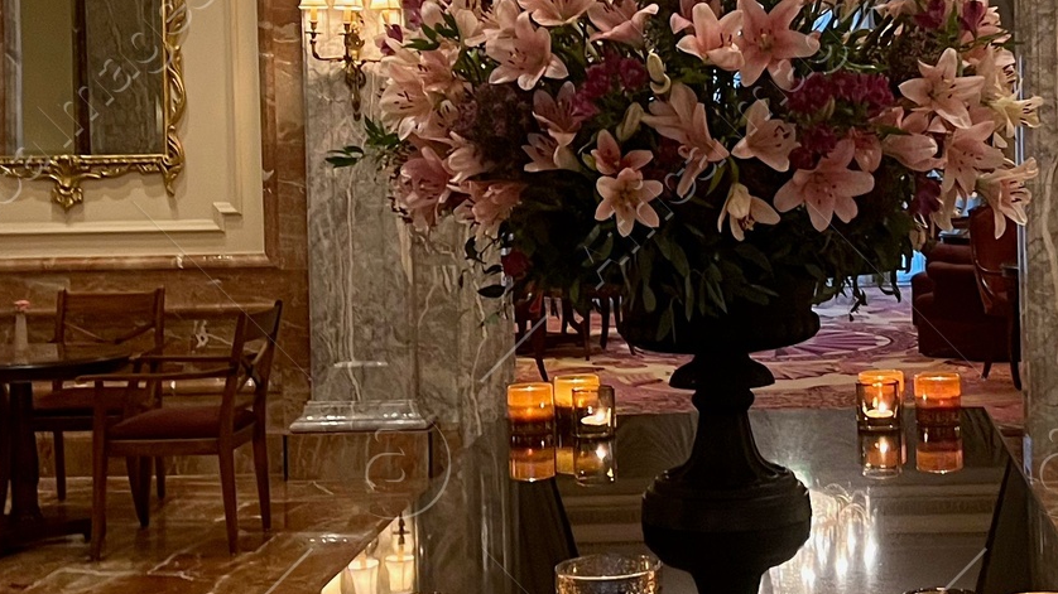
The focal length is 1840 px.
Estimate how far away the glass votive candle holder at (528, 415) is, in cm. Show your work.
Opposite edges: (529, 378), (534, 462)
Physical size ~ 16.2 cm
Size in the image = sqrt((534 - 529)**2 + (462 - 378)**2) = 84 px
Depth = focal length * physical size / size in the image = 1840 * 16.2 / 84 = 354.9 cm
